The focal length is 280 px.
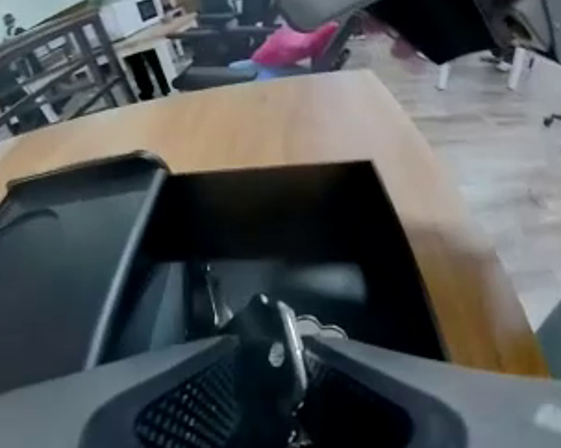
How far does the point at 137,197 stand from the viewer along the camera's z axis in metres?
0.138

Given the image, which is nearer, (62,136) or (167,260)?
(167,260)

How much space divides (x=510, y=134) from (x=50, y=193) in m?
2.323

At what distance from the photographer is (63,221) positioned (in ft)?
0.437

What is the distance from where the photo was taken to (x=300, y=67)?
1.091 meters

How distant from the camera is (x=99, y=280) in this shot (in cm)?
10.5

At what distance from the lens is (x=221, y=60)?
150.9cm

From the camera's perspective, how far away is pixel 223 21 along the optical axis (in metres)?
1.654

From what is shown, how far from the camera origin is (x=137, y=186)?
0.144 metres

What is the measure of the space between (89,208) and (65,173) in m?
0.047

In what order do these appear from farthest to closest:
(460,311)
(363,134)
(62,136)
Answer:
(62,136) → (363,134) → (460,311)

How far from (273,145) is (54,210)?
0.210 m

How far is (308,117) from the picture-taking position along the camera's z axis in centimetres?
32.1

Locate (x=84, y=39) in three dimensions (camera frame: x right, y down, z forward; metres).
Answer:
(-1.046, -0.977, 1.107)

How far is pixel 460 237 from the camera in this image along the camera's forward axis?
183 millimetres

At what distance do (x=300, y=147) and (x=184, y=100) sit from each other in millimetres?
257

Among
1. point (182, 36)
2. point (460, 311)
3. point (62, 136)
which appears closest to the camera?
point (460, 311)

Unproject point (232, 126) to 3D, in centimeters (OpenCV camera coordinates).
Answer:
(-5.9, -12.0, 32.7)

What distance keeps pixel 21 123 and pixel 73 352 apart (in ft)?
8.517

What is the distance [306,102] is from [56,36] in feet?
4.188

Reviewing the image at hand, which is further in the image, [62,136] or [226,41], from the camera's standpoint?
[226,41]

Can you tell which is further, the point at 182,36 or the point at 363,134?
the point at 182,36

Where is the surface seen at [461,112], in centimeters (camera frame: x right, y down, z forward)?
(137.7, -81.5, 181.7)
